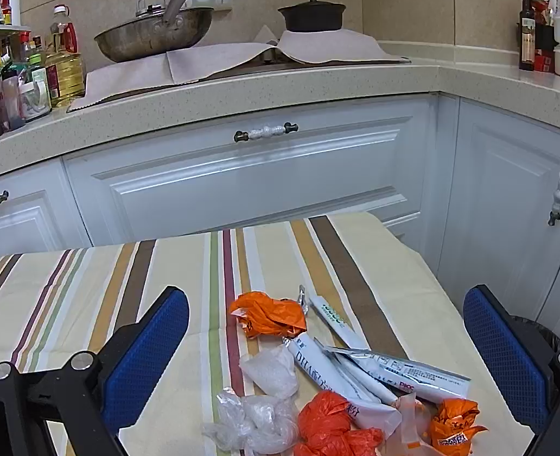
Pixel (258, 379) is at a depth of 26.9 centimetres.
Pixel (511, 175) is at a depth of 53.2 centimetres.
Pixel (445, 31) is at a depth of 68.7 centimetres.
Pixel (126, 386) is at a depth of 7.6 centimetres.
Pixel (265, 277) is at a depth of 42.6 centimetres.
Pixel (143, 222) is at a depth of 61.9 centimetres.
